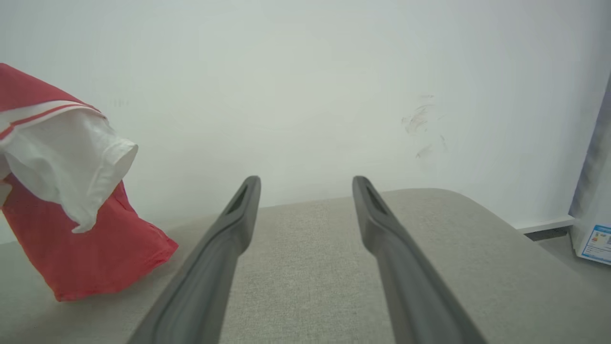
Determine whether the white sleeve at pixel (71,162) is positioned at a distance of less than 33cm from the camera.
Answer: yes
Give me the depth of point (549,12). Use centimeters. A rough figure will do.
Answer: I'd estimate 52cm.
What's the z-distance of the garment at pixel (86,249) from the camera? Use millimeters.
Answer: The camera is 261mm from the garment at pixel (86,249).
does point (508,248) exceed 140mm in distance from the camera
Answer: yes
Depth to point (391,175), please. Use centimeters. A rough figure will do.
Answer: 64cm from the camera.
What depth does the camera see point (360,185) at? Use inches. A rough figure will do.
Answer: 4in.
